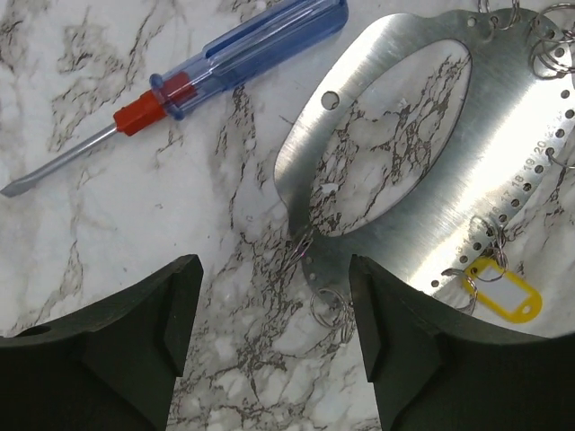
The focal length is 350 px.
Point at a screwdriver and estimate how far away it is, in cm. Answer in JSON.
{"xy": [292, 26], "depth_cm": 15.8}
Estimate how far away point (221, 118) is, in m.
0.182
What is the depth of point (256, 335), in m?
0.206
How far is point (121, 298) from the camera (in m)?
0.095
